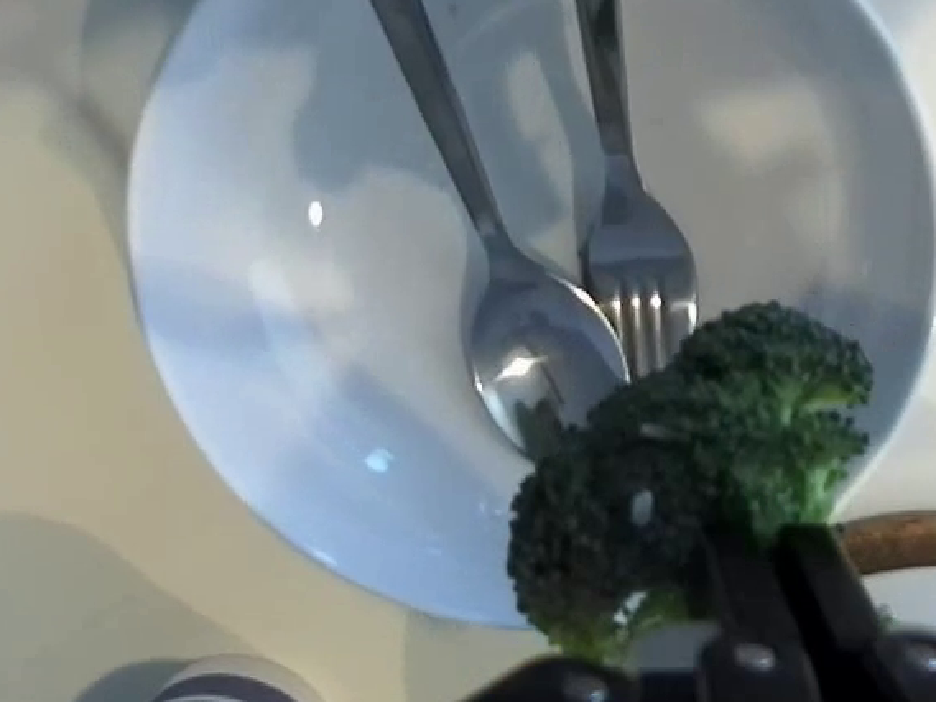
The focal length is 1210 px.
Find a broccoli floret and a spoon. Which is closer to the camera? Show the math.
Broccoli floret: at (721, 447), depth ≈ 16.1 cm
Spoon: at (538, 344), depth ≈ 30.3 cm
Depths: 16.1 < 30.3
Answer: broccoli floret
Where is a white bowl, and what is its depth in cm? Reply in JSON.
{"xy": [305, 242], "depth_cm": 29.6}
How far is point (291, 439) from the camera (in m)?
0.299
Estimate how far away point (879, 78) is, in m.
0.247
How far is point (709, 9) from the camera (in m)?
0.261
